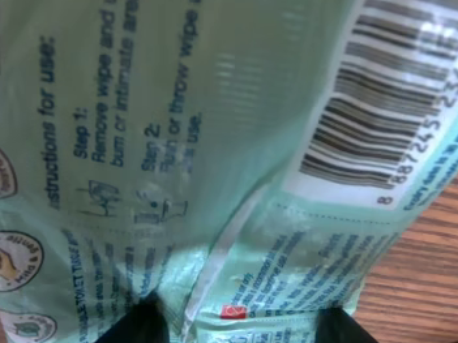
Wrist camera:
If one sentence says the white barcode label at pixel (424,29) is not left of centre and another says the white barcode label at pixel (424,29) is not right of centre, which sentence is wrong, the first or the second?
Answer: the second
Would shifting the white barcode label at pixel (424,29) to the right, in the camera's view, reduce its clearance from the small green packet at pixel (210,104)?
Answer: no
